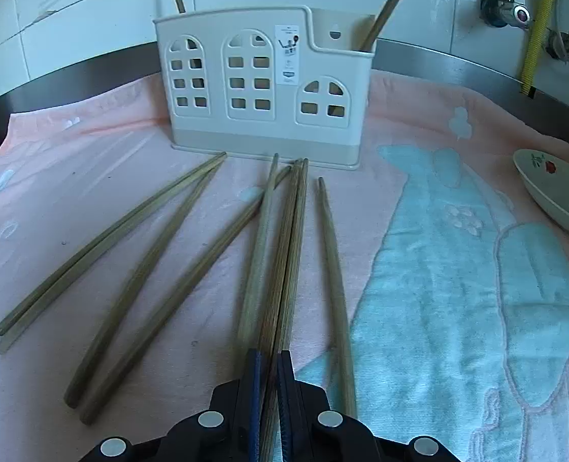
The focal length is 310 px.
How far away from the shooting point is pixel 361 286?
16.8 centimetres

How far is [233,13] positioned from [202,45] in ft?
0.14

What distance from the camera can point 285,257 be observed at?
0.18 metres

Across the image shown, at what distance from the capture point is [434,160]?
313mm

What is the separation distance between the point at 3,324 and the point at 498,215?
1.300 feet

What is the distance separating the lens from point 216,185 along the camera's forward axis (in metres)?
0.25

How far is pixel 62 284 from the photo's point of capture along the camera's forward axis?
0.531 feet

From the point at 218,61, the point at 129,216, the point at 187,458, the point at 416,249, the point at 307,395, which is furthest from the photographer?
the point at 218,61

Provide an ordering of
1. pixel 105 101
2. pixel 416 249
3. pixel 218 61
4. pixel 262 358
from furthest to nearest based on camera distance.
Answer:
1. pixel 105 101
2. pixel 218 61
3. pixel 416 249
4. pixel 262 358

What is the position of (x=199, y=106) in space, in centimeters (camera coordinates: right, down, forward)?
(-7.7, -12.0, 27.2)

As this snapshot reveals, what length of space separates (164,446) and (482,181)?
0.35 metres

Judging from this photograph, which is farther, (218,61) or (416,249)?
(218,61)

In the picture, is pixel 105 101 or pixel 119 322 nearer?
pixel 119 322

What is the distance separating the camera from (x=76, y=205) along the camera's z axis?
233 millimetres

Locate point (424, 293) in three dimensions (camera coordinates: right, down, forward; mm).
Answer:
(81, 33, 165)

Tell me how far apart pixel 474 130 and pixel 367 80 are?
0.22 meters

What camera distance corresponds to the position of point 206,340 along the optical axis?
0.454 feet

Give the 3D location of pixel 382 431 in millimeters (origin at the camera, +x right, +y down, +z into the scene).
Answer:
(43, 81, 105)

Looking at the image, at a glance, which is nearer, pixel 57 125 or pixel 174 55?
pixel 174 55

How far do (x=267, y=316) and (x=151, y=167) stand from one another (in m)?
0.20

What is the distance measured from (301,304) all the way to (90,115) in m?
0.43

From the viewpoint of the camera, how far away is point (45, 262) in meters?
0.18

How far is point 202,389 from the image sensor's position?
11.9cm
